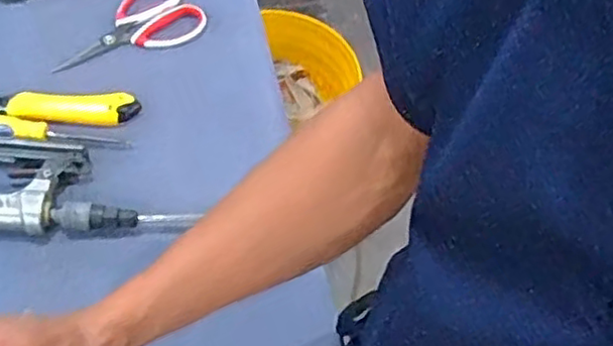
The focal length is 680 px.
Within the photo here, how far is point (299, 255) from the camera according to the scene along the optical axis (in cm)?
43.6

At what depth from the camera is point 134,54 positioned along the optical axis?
790 mm

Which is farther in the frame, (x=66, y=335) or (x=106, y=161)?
(x=106, y=161)

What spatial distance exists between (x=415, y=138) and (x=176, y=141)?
38.1 centimetres

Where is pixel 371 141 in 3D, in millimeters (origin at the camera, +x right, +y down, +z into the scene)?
(40, -19, 420)

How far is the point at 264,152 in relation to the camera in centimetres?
75.6

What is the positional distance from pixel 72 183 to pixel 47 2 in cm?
27.8

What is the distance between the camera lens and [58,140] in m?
0.696

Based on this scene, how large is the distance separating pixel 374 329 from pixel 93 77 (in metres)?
0.463

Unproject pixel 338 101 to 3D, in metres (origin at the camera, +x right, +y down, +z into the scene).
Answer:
(0.020, -0.044, 0.423)

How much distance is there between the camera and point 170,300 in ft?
1.385

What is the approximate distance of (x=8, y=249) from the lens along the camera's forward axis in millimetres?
636

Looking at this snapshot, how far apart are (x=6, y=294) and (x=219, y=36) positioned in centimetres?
39.0

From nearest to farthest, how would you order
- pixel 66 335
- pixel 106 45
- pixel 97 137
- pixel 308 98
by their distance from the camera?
pixel 66 335 → pixel 97 137 → pixel 106 45 → pixel 308 98

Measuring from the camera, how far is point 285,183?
16.84 inches

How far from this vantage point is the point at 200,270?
1.393 ft

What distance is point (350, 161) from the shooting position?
0.424m

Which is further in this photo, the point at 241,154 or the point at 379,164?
the point at 241,154

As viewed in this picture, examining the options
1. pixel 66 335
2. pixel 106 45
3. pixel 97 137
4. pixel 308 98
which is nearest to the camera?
pixel 66 335

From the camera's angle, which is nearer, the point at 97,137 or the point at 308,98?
the point at 97,137

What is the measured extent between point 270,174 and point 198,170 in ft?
1.013

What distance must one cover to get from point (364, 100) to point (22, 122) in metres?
0.438

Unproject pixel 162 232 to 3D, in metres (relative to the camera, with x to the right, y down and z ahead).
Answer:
(-0.143, 0.059, 0.668)
